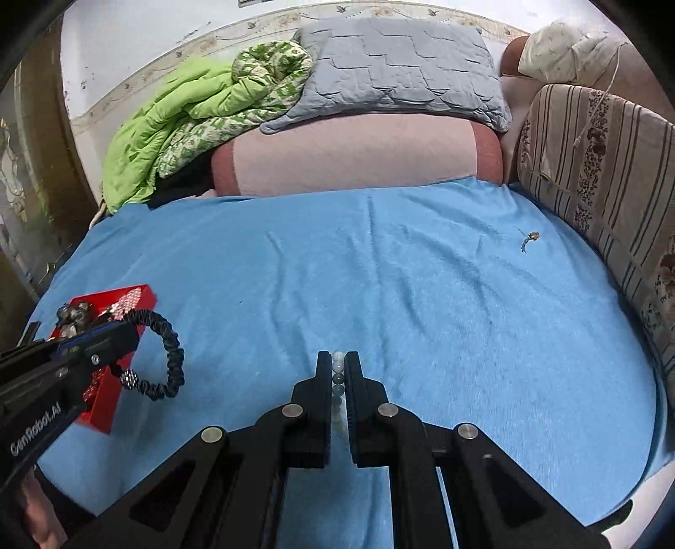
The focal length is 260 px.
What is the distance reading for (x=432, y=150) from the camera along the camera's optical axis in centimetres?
52.5

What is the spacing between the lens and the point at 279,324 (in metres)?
0.297

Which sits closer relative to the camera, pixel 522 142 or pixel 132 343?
pixel 132 343

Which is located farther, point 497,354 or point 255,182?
point 255,182

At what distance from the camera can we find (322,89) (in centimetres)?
46.8

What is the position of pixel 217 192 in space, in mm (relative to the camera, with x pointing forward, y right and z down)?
(656, -334, -284)

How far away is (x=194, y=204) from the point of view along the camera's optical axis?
60.4 centimetres

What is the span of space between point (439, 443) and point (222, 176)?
0.728m

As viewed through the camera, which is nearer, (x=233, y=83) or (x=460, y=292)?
(x=460, y=292)

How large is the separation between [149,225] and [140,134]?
1.049ft

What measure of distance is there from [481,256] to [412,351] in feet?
0.664

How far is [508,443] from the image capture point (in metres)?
0.158

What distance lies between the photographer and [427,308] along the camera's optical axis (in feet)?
0.949

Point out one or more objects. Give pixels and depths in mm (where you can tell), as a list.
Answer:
- small gold earring [529, 238]: 363 mm
- hair tie [171, 359]
- pale green bead bracelet [337, 371]

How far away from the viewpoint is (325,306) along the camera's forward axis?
31.0 centimetres

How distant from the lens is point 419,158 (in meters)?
0.538

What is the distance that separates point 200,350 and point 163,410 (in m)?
0.088

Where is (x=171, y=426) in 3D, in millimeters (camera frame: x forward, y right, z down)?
(199, -164, 137)
